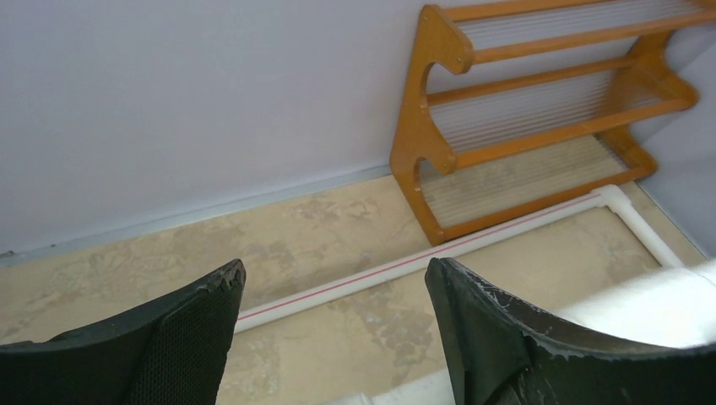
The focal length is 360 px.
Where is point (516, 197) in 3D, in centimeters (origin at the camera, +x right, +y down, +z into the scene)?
(27.6, -1.6, 65.4)

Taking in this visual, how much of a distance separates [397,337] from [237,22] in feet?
1.445

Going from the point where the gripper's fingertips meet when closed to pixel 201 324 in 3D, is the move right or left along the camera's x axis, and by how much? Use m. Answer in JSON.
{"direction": "left", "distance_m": 0.040}

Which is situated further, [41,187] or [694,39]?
[694,39]

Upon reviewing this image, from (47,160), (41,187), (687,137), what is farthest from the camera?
(687,137)

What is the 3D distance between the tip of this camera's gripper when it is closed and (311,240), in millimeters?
449

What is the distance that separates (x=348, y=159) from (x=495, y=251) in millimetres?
290

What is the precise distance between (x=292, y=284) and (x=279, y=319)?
2.14 inches

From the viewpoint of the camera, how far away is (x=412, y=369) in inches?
19.20

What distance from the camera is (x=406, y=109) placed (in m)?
0.546

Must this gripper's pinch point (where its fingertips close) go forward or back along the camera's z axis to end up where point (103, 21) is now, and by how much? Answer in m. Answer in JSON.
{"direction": "forward", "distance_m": 0.194}

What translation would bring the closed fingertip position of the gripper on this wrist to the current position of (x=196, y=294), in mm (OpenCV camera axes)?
(-40, 0, -44)

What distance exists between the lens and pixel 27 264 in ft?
1.792

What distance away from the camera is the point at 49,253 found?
1.831 feet

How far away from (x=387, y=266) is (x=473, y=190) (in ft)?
0.755

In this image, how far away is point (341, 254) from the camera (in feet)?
1.898

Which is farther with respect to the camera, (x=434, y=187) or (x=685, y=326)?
(x=434, y=187)

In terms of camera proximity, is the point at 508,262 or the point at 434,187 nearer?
the point at 508,262

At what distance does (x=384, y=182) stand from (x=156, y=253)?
39.3 centimetres

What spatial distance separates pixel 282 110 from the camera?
49.6 centimetres

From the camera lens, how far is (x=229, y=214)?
0.609 meters

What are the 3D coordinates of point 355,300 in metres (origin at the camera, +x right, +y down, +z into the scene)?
(-0.011, 0.140, 0.536)

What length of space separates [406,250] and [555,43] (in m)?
0.347

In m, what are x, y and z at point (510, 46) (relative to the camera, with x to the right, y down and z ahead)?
(0.167, -0.181, 0.409)

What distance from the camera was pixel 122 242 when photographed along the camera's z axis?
572 millimetres

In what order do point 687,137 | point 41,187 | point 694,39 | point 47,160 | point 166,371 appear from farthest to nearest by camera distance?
point 687,137 → point 694,39 → point 41,187 → point 47,160 → point 166,371

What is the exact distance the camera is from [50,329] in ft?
1.628
